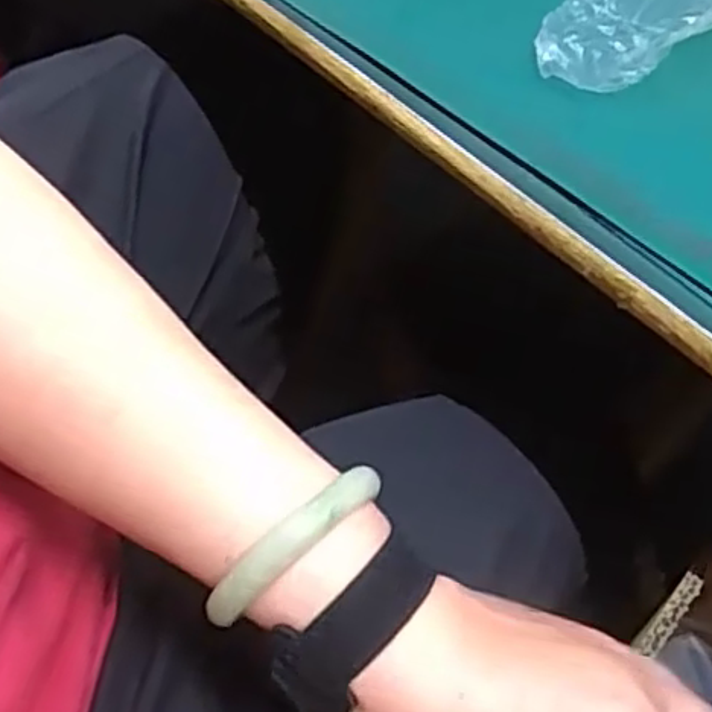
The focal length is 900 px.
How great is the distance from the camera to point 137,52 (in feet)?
1.817

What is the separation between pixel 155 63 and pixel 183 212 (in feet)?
0.304

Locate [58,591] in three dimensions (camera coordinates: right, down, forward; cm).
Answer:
(-11.3, 8.9, 37.0)

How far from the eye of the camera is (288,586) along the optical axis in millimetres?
286

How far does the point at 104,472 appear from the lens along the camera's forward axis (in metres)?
0.293

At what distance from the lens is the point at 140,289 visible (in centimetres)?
32.0

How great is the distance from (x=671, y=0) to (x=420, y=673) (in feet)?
0.968

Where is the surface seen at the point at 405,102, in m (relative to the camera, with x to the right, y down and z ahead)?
(0.022, -0.109, 0.377)

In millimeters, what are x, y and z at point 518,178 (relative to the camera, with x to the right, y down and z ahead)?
(66, -72, 353)

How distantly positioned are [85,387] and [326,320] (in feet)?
1.603

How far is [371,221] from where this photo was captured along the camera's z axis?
0.679 meters

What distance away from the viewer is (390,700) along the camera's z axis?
286 mm

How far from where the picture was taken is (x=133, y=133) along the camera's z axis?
567 mm

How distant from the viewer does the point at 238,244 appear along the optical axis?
574 mm

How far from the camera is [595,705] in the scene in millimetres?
288

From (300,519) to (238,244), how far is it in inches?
12.38
